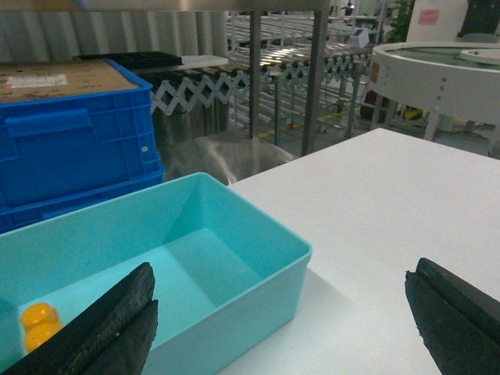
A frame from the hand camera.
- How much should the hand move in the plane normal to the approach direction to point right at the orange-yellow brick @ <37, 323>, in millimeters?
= left: 226, down: 201
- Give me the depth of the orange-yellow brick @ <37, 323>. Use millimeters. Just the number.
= 314
